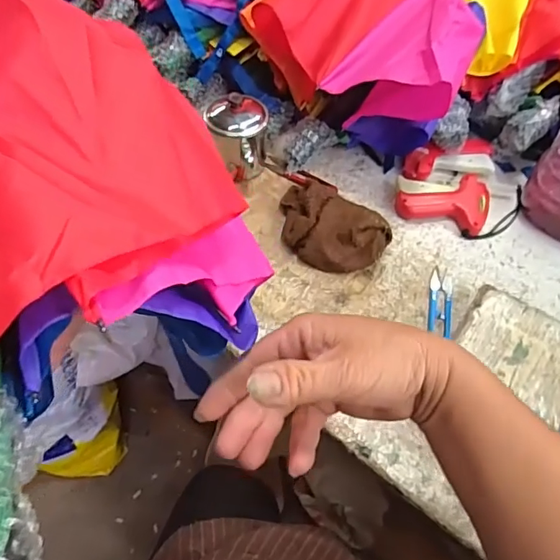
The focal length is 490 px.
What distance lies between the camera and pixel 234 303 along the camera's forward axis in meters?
0.272

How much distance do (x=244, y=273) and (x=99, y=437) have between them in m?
0.994

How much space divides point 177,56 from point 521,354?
61.0 centimetres

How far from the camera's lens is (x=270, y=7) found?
63.1cm

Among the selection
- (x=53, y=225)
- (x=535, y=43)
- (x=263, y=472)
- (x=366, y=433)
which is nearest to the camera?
(x=53, y=225)

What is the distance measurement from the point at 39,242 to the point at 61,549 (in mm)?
1189

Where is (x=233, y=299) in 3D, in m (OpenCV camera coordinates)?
(-0.026, 0.011, 0.275)

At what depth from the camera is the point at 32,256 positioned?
0.194 m

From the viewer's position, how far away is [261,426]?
0.295m

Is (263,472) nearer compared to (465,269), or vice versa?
(465,269)

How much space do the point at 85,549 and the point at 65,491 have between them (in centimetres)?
14.0

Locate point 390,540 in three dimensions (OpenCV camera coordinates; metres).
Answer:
(0.227, 0.536, 1.002)

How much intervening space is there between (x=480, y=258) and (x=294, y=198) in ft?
0.822

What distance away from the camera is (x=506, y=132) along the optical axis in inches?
26.70

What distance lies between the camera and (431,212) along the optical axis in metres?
0.648

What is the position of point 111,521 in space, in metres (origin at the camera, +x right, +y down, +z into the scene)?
(-0.399, 0.571, 1.153)

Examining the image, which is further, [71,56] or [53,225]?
[71,56]

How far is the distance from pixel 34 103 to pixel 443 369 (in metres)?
0.250

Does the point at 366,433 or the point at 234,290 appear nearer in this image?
the point at 234,290

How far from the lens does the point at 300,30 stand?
0.622 meters

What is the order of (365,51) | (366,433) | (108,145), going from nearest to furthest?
(108,145) < (366,433) < (365,51)

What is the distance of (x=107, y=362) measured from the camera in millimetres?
935

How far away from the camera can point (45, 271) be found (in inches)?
7.58
